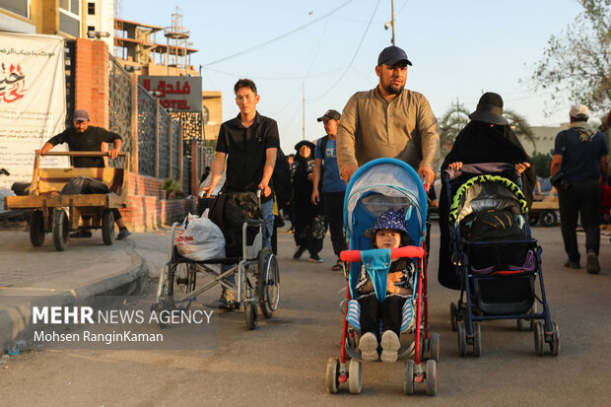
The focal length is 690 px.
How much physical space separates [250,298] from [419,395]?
2123mm

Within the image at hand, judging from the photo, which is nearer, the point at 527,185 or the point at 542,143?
the point at 527,185

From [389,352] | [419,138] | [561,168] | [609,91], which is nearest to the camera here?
[389,352]

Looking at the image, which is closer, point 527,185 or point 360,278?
point 360,278

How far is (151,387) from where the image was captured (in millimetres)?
4027

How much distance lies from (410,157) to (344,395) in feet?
7.80

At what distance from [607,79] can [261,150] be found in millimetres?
27439

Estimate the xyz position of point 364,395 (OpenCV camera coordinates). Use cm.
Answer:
(33, 107, 387)

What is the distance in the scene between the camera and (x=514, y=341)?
5277 millimetres

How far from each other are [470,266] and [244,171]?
8.17 ft

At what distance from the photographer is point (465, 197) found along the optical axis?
17.7 ft

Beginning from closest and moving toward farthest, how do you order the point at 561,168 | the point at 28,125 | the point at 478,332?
1. the point at 478,332
2. the point at 561,168
3. the point at 28,125

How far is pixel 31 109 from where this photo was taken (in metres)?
14.6

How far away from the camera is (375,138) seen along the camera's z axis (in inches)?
223

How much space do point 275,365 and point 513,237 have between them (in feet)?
6.25

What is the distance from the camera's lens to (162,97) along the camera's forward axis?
36.1 metres

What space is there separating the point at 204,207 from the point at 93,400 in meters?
11.2

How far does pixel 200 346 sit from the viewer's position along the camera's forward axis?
5.12 metres

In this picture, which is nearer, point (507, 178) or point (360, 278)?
point (360, 278)

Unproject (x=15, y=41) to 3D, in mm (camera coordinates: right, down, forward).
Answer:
(-6170, -3436, 14734)

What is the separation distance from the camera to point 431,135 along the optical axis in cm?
551

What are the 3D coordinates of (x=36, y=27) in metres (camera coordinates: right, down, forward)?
(-10.15, -6.67, 26.19)

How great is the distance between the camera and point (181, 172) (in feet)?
90.7
